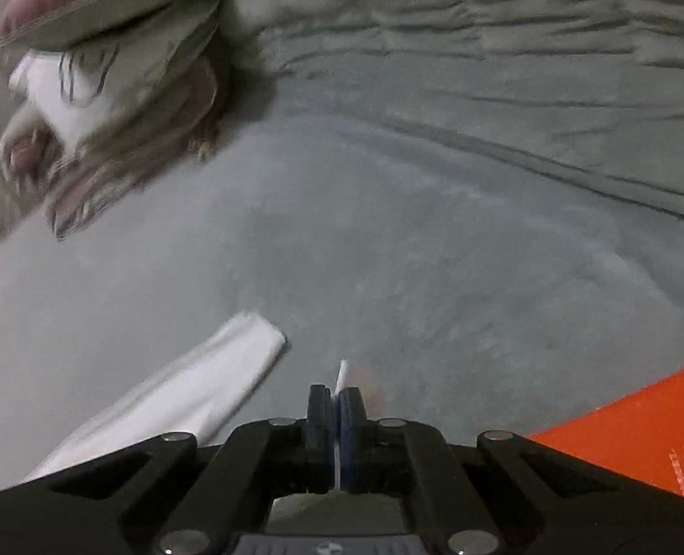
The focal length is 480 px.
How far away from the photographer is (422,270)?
324 millimetres

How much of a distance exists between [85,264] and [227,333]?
0.437m

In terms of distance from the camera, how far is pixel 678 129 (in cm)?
21.4

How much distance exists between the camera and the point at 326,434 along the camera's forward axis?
101mm

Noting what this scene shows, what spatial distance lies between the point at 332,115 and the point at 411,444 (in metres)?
0.536

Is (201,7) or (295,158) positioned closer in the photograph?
(295,158)

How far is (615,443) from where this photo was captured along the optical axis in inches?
6.91

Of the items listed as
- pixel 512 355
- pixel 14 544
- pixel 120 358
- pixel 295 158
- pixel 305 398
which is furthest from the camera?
pixel 295 158

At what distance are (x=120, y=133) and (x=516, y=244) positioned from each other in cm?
78.8

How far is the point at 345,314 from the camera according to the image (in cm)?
33.1

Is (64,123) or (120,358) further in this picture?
(64,123)

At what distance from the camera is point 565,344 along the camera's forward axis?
231 millimetres

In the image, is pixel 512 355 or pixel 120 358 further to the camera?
pixel 120 358

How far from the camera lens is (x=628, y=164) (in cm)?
24.6

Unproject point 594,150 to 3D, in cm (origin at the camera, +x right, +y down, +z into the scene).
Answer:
(15.6, -7.8, 26.8)

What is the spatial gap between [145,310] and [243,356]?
0.596ft

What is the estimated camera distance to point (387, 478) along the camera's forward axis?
0.091m

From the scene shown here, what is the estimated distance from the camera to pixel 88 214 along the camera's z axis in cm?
86.4

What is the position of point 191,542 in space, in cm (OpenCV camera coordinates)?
(-1.9, 3.4, 5.4)

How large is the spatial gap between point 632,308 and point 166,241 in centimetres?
51.6

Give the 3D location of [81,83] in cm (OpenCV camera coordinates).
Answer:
(-45.2, -34.3, 72.6)

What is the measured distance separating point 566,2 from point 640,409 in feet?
0.780

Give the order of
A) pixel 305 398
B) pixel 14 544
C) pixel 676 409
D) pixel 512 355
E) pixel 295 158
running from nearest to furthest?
pixel 14 544 → pixel 676 409 → pixel 512 355 → pixel 305 398 → pixel 295 158
